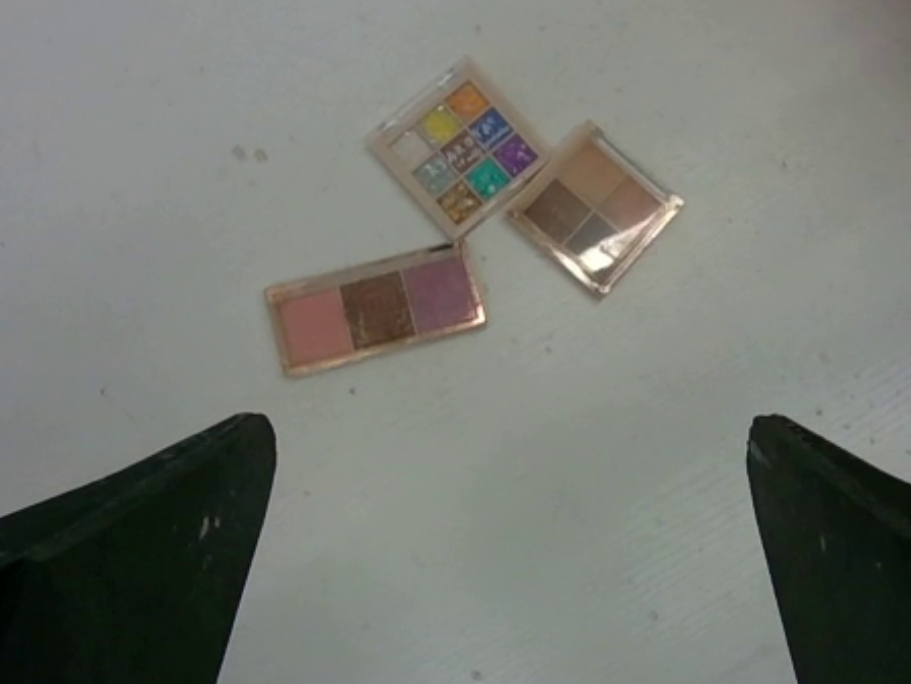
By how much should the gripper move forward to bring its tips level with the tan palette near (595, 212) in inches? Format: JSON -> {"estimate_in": 9.2}
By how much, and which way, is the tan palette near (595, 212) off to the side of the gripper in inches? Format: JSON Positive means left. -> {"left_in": -1.4}
